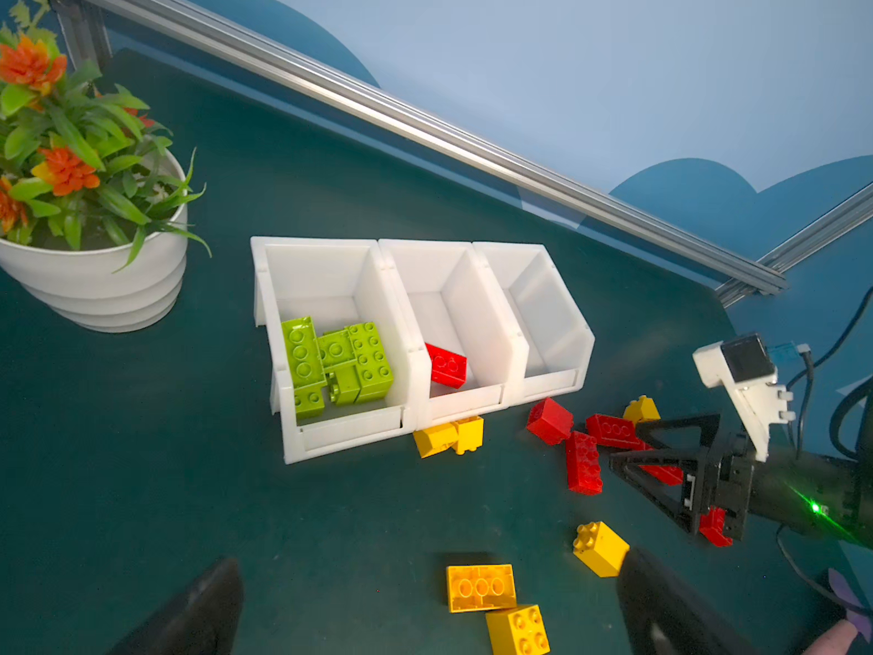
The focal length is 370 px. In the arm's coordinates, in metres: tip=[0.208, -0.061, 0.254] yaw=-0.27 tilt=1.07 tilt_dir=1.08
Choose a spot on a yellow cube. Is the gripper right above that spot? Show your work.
Yellow cube: at (516, 625)
Spot straight below the gripper: (299, 598)
Error right in the image ≈ 0.170 m
Error up in the image ≈ -0.019 m
Image right, in the arm's axes = (cos(yaw), sin(yaw)) = (cos(-0.27), sin(-0.27)) = (0.964, -0.267)
Image up, in the arm's axes = (-sin(yaw), cos(yaw)) = (0.267, 0.964)
Move = error right · image right + error up · image up = 0.170 · (0.964, -0.267) + (-0.019) · (0.267, 0.964) = (0.159, -0.064) m
New position = tip + move = (0.208, -0.061) + (0.159, -0.064) = (0.367, -0.125) m
Distance to move = √(0.159² + (-0.064)²) = 0.171 m
Lined up (within 0.02 m)? 0.171 ≥ 0.02, so no
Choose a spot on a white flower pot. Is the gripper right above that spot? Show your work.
White flower pot: at (113, 302)
Spot straight below the gripper: (299, 598)
Error right in the image ≈ -0.168 m
Error up in the image ≈ 0.172 m
Image right, in the arm's axes = (cos(yaw), sin(yaw)) = (cos(-0.27), sin(-0.27)) = (0.964, -0.267)
Image up, in the arm's axes = (-sin(yaw), cos(yaw)) = (0.267, 0.964)
Move = error right · image right + error up · image up = -0.168 · (0.964, -0.267) + 0.172 · (0.267, 0.964) = (-0.116, 0.211) m
New position = tip + move = (0.208, -0.061) + (-0.116, 0.211) = (0.092, 0.150) m
Distance to move = √((-0.116)² + 0.211²) = 0.241 m
Lined up (within 0.02 m)? 0.241 ≥ 0.02, so no
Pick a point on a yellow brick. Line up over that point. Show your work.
Yellow brick: at (479, 584)
Spot straight below the gripper: (299, 598)
Error right in the image ≈ 0.147 m
Error up in the image ≈ 0.009 m
Image right, in the arm's axes = (cos(yaw), sin(yaw)) = (cos(-0.27), sin(-0.27)) = (0.964, -0.267)
Image up, in the arm's axes = (-sin(yaw), cos(yaw)) = (0.267, 0.964)
Move = error right · image right + error up · image up = 0.147 · (0.964, -0.267) + 0.009 · (0.267, 0.964) = (0.144, -0.031) m
New position = tip + move = (0.208, -0.061) + (0.144, -0.031) = (0.352, -0.092) m
Distance to move = √(0.144² + (-0.031)²) = 0.147 m
Lined up already (within 0.02 m)? 0.147 ≥ 0.02, so no
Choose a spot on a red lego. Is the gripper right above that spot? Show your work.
Red lego: at (449, 365)
Spot straight below the gripper: (299, 598)
Error right in the image ≈ 0.123 m
Error up in the image ≈ 0.201 m
Image right, in the arm's axes = (cos(yaw), sin(yaw)) = (cos(-0.27), sin(-0.27)) = (0.964, -0.267)
Image up, in the arm's axes = (-sin(yaw), cos(yaw)) = (0.267, 0.964)
Move = error right · image right + error up · image up = 0.123 · (0.964, -0.267) + 0.201 · (0.267, 0.964) = (0.172, 0.161) m
New position = tip + move = (0.208, -0.061) + (0.172, 0.161) = (0.380, 0.100) m
Distance to move = √(0.172² + 0.161²) = 0.236 m
Lined up (within 0.02 m)? 0.236 ≥ 0.02, so no
